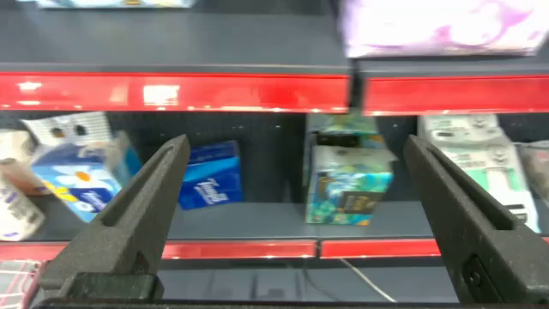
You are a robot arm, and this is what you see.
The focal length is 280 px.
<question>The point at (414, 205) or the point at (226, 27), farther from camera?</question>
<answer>point at (414, 205)</answer>
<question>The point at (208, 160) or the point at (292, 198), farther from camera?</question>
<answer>point at (292, 198)</answer>
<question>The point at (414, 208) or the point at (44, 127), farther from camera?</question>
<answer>point at (414, 208)</answer>
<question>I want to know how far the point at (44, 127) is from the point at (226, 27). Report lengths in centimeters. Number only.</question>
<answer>38.1</answer>
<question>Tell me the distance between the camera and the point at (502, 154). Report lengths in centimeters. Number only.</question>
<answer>62.5</answer>
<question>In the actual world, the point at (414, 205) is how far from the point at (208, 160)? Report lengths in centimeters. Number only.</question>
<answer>47.3</answer>
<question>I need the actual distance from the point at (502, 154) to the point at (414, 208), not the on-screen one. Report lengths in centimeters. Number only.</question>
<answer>21.7</answer>
